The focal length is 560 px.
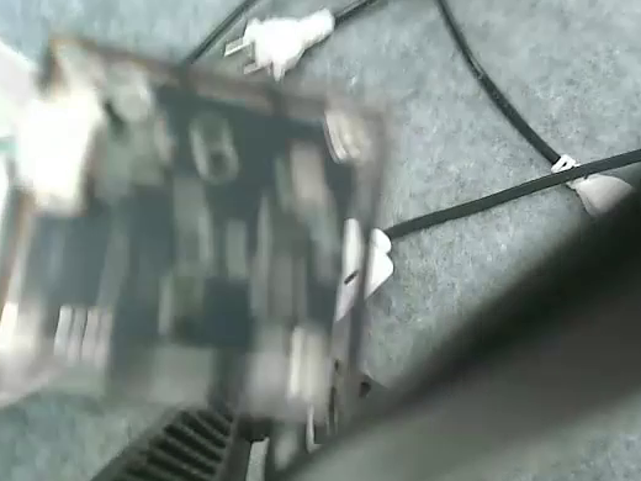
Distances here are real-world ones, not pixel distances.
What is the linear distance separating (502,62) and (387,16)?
2.21 inches

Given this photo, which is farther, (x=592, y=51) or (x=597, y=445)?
(x=592, y=51)

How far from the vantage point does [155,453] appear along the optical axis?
0.295 feet

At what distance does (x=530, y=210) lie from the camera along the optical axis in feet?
0.793

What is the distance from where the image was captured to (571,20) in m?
0.267

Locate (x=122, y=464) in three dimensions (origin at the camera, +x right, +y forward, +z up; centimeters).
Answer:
(-3.1, 8.7, -3.5)

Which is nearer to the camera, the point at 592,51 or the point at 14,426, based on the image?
the point at 14,426

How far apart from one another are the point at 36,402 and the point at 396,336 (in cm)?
13.5

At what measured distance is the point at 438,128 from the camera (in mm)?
245

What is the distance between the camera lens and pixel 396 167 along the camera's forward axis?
23.9 cm

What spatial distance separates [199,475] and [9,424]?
0.144 m

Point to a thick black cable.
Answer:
[509, 331]

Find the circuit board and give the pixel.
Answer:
[189, 207]

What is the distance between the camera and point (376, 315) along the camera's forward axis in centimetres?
22.4

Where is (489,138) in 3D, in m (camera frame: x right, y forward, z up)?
(0.074, 0.247, 0.045)

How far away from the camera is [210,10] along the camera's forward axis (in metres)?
0.247

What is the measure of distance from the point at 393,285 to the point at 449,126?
0.248ft

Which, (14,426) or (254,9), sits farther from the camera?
(254,9)

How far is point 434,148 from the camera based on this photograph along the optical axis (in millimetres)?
243
